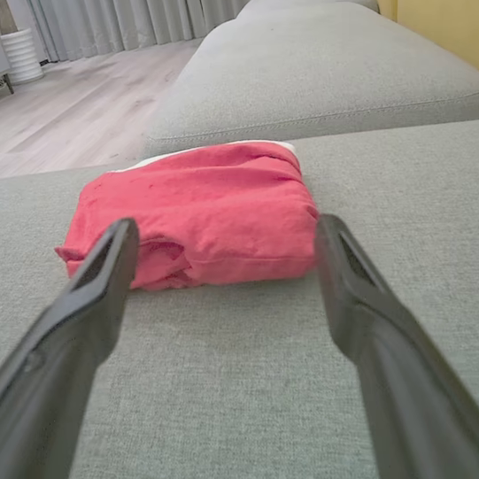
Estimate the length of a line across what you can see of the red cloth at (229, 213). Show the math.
True size ≈ 15.8 cm
Edges: (70, 228), (315, 205)
Size in pixels = sqrt((315 - 70)^2 + (228 - 205)^2) = 246 px
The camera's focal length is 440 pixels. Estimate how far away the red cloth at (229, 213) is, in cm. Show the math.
Depth = focal length * true size / size in pixels = 440 * 15.8 / 246 = 28.3 cm
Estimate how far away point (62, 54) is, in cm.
393.7
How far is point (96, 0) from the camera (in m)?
3.67
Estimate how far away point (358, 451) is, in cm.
17.4
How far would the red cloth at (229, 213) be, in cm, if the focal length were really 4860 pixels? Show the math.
Depth = focal length * true size / size in pixels = 4860 * 15.8 / 246 = 312.1 cm
